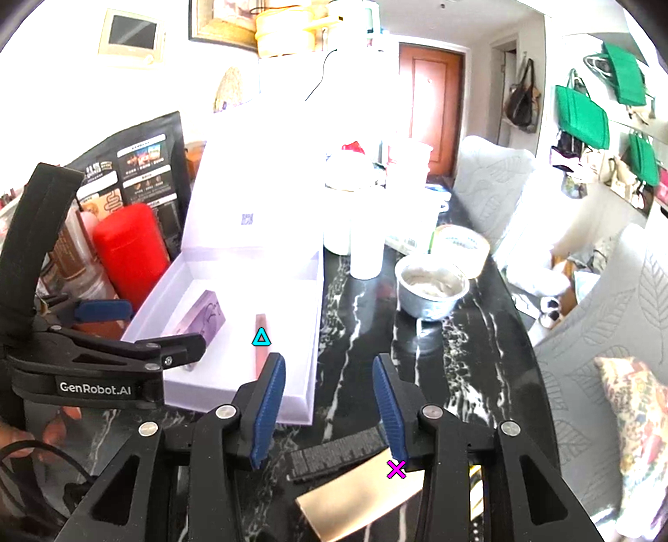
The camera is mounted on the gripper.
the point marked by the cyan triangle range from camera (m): 0.298
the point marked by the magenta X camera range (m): 0.158
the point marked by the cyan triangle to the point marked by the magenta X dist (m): 0.206
